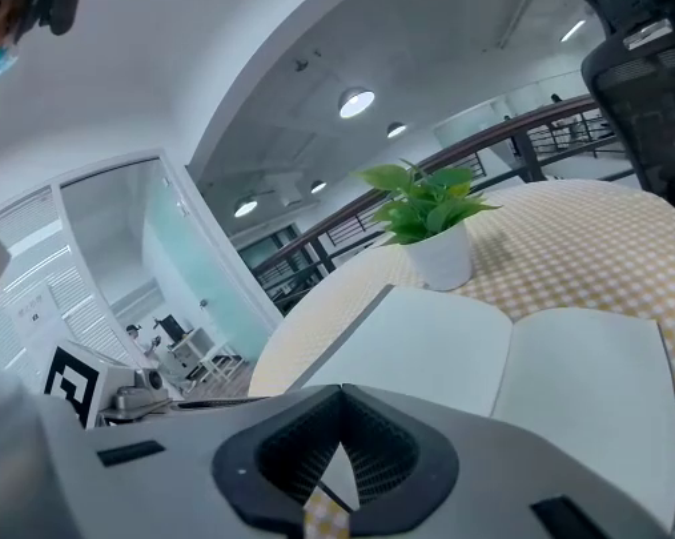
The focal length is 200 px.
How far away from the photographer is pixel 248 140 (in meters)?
3.112

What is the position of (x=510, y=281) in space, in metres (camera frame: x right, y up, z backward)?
(0.235, -0.012, -0.222)

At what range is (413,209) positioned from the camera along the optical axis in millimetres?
266

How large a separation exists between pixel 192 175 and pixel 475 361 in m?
2.368

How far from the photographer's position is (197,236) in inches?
60.07

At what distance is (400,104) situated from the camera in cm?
358.5

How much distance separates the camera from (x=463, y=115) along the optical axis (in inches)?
145.89

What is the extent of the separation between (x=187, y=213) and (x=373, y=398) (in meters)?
1.966

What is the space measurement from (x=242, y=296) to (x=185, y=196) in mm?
994

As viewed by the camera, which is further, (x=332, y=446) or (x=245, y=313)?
(x=245, y=313)

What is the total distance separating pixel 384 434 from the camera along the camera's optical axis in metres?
0.064

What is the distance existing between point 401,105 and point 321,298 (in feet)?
16.184

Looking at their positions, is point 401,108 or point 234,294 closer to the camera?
point 234,294

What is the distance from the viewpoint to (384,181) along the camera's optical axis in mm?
248

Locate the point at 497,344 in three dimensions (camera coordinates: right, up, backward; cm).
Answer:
(15.5, -7.0, -15.5)

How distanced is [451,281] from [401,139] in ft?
17.564

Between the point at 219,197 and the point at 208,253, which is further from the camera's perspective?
the point at 219,197

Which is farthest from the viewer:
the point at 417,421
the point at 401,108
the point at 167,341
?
the point at 401,108

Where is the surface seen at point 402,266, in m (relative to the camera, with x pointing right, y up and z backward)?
(0.160, 0.008, -0.480)

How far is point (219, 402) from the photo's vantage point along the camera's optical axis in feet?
0.478

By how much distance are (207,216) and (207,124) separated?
745 millimetres

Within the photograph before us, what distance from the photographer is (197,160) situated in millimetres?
1503

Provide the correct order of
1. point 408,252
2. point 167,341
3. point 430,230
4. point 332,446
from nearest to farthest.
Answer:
point 332,446 < point 430,230 < point 408,252 < point 167,341
